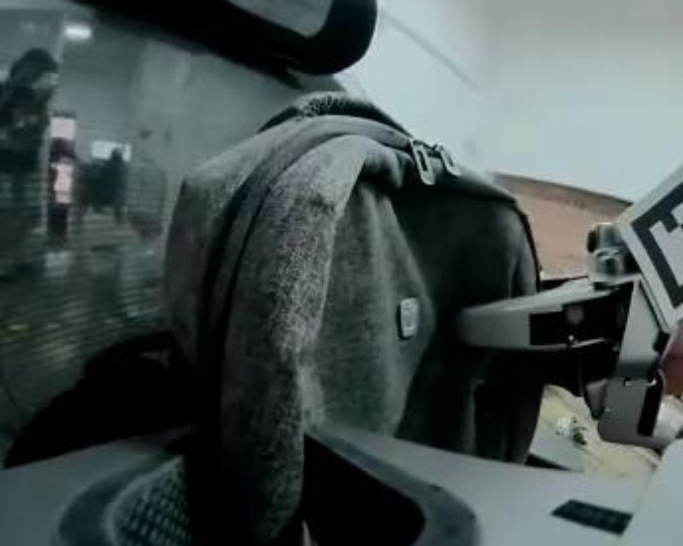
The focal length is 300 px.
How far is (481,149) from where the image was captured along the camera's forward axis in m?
2.70

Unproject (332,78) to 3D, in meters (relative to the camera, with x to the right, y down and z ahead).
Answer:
(-0.001, -0.239, 0.339)

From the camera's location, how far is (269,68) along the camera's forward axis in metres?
0.26

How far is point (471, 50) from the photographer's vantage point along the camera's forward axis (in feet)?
7.48

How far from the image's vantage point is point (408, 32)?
1835mm

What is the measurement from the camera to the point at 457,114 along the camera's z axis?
7.993 ft

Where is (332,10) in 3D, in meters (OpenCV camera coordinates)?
(0.006, -0.252, 0.243)

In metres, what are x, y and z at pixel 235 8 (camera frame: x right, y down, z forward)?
(-0.074, -0.224, 0.194)

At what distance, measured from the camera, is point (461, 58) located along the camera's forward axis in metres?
2.24

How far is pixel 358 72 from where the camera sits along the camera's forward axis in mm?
1715

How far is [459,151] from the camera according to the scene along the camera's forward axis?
8.587 feet

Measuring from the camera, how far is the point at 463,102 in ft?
7.99
